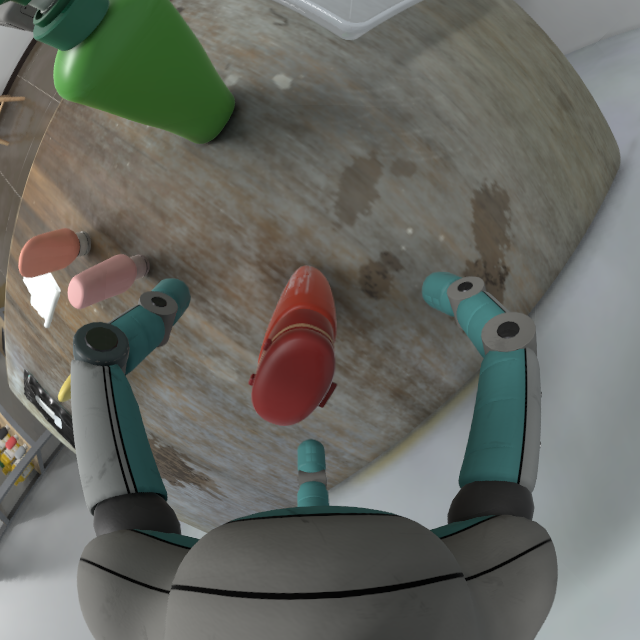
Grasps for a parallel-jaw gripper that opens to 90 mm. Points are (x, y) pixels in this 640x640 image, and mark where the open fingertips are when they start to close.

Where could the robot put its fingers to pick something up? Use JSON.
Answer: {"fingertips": [[84, 267], [115, 297]]}

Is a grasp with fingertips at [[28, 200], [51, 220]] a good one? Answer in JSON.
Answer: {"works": false, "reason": "misses"}

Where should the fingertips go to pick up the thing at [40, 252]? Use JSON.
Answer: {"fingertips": [[38, 290], [49, 217]]}

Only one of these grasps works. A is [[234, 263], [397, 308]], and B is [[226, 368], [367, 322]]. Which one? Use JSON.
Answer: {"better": "B", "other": "slips"}

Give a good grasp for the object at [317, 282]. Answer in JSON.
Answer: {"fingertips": [[245, 339], [352, 365]]}

